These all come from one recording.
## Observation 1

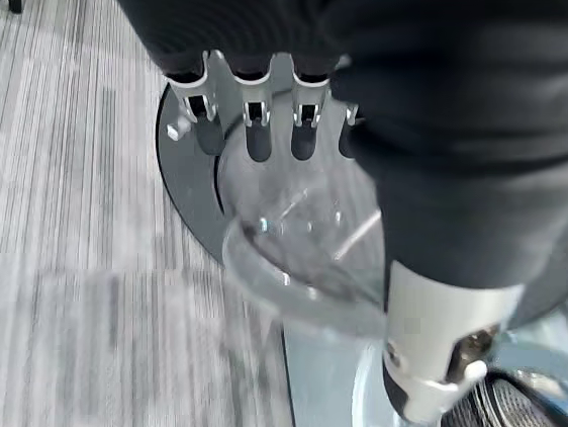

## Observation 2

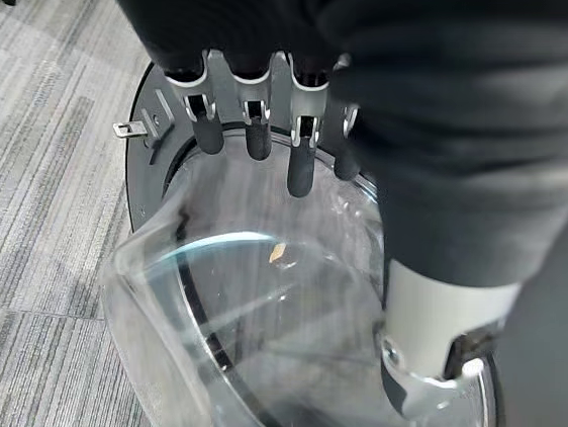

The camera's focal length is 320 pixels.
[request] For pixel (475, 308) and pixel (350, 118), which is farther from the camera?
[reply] I think pixel (350, 118).
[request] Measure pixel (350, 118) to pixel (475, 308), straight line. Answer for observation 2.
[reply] My estimate is 81mm.
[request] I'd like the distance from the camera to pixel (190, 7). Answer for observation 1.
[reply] Roughly 70mm from the viewpoint.
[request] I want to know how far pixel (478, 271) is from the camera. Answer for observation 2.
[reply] I'd say 72mm.
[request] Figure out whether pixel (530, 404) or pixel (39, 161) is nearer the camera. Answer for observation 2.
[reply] Pretty sure it's pixel (530, 404).
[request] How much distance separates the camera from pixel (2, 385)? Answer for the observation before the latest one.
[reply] It's about 460mm away.
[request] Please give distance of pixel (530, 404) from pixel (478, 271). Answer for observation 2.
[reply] They're about 187mm apart.
